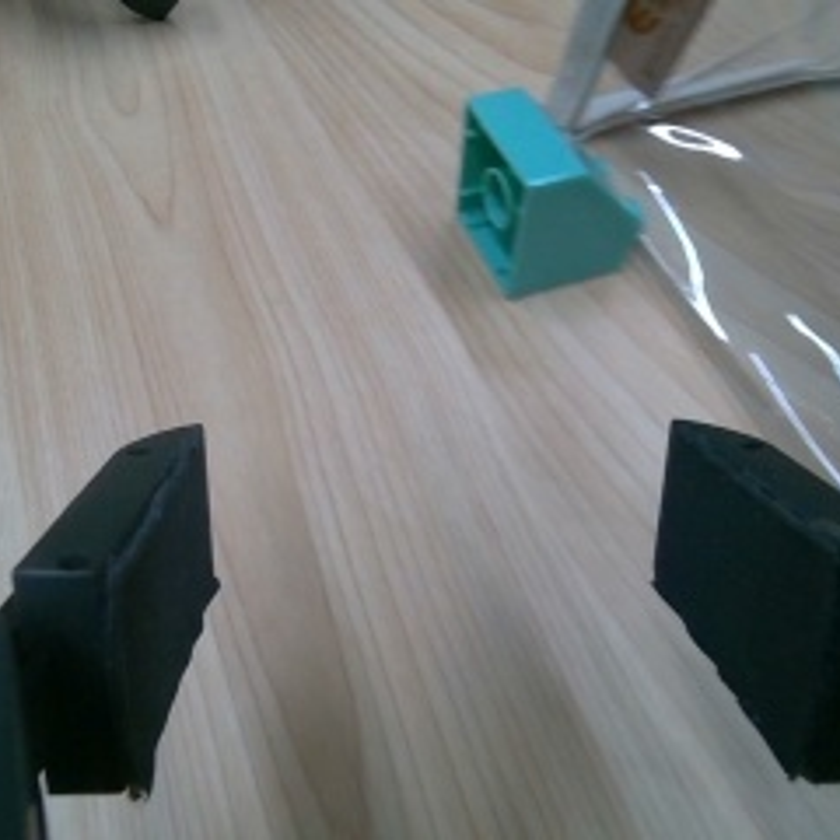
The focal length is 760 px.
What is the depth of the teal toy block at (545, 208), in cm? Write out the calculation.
Physical span ≈ 4.6 cm
Edges: (477, 95), (587, 278)
Span in the image = √((587 − 477)² + (278 − 95)²) = 214 px
Distance = focal length × physical span / span in the image = 760 × 4.6 / 214 = 16.3 cm
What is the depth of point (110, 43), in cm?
23.3
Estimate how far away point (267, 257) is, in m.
0.180
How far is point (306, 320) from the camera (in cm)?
16.8
